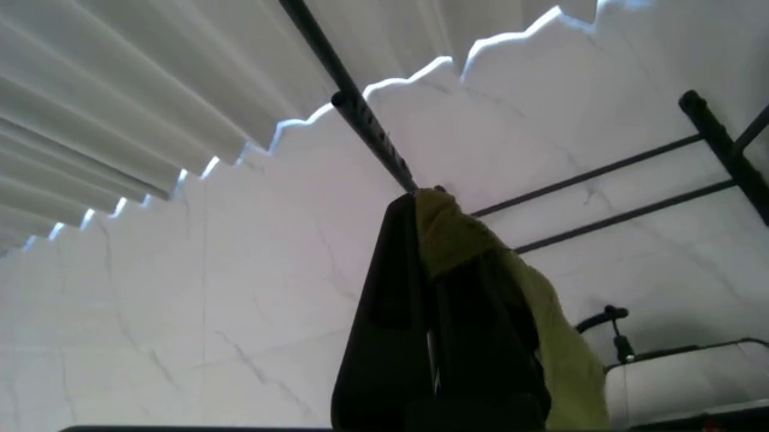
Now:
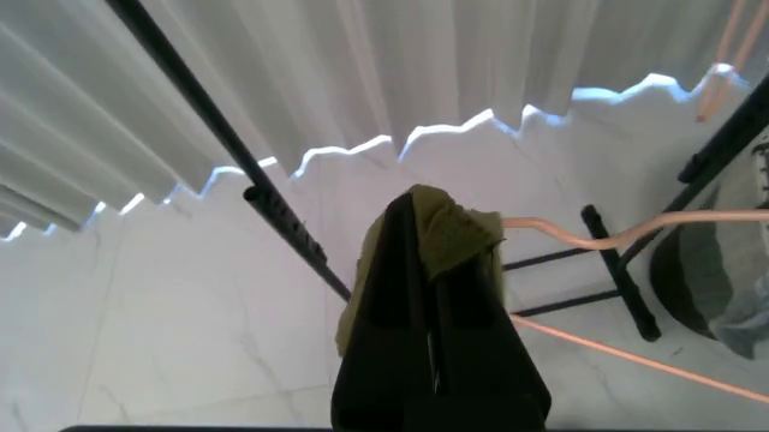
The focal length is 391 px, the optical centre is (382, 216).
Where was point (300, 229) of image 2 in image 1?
[386, 140]
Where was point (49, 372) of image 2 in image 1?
[172, 322]
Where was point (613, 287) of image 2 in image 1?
[727, 177]
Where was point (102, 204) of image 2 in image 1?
[184, 171]
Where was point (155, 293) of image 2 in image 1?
[246, 245]
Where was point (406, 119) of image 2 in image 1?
[466, 34]
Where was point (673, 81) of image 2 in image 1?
out of view
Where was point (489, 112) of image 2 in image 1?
[556, 9]
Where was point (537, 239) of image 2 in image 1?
[628, 138]
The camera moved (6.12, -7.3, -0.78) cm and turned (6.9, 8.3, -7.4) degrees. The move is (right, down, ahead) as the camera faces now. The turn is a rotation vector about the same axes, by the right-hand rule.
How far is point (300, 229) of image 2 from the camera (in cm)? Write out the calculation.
Same point in image 1: (386, 140)
Lens distortion: small
Corrected for the turn = (386, 140) rotated by (-6.9, -8.3, 7.4) degrees = (336, 185)
Parallax in y = 185 - 229 = -44 px
Pixels from centre = 185 - 216 = -31 px
Depth = (focal length × move down - pixels from centre × move ahead) / parallax = (391 × (-7.3) - (-31) × (-0.78)) / (-44) = (-2854.3 - 24.18) / (-44) = -2878.48 / (-44) = 65.4 cm
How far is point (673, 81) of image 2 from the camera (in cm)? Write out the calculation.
Same point in image 1: out of view, so can't triangulate
Depth by eye ≈ 135.8 cm
